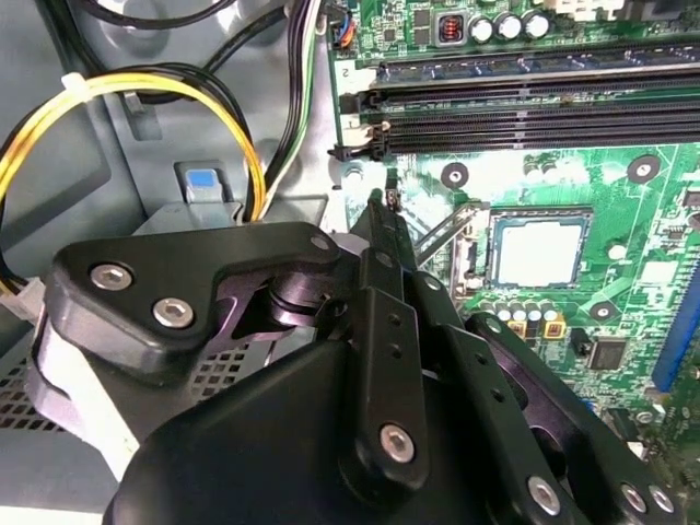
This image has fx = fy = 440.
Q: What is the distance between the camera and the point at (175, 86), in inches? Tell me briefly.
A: Measured from the camera, the point at (175, 86) is 5.1 in away.
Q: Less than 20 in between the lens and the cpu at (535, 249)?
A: Yes.
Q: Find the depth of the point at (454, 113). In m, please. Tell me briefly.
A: The distance between the lens and the point at (454, 113) is 0.169 m.
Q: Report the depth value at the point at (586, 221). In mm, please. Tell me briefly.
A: The z-distance from the camera to the point at (586, 221) is 187 mm.
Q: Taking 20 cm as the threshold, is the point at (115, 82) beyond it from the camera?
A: No.
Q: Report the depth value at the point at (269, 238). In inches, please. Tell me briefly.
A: In camera coordinates, the point at (269, 238) has a depth of 4.2 in.
